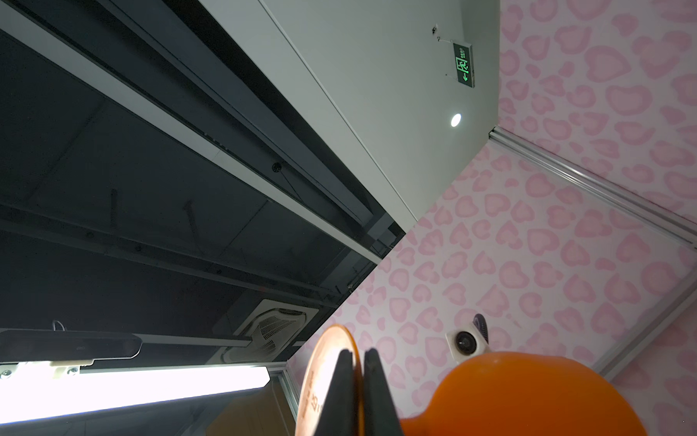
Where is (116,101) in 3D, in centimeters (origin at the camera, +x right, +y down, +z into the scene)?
(-100.4, -47.3, 115.2)

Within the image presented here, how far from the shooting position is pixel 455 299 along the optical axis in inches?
29.55

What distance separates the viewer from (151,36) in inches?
57.13

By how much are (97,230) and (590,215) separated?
245.3 cm

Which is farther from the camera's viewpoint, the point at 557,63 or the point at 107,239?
the point at 107,239

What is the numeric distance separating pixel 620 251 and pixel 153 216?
2944mm

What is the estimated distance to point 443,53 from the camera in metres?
1.986

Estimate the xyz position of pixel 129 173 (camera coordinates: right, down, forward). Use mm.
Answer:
(-1714, -323, 2079)

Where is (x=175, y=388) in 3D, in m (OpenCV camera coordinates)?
(-0.382, 0.353, 0.584)

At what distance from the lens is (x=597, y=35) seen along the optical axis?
444 millimetres

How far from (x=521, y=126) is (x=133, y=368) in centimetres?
111.0

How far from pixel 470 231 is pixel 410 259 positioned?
20.6cm

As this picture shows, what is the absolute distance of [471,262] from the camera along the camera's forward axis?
0.763m

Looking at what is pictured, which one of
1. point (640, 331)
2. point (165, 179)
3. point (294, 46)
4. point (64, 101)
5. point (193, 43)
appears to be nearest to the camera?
point (640, 331)

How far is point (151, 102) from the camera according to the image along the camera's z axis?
1214mm

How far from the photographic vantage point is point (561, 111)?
60.5 centimetres

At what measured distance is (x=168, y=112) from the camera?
1289 millimetres

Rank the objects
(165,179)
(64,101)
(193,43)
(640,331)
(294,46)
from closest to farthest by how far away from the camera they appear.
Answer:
(640,331) < (294,46) < (193,43) < (64,101) < (165,179)

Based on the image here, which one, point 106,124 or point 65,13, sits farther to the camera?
point 106,124

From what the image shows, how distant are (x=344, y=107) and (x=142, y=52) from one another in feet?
4.276

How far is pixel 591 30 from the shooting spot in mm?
446

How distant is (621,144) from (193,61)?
2.004 meters

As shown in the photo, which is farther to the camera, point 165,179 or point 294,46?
point 165,179
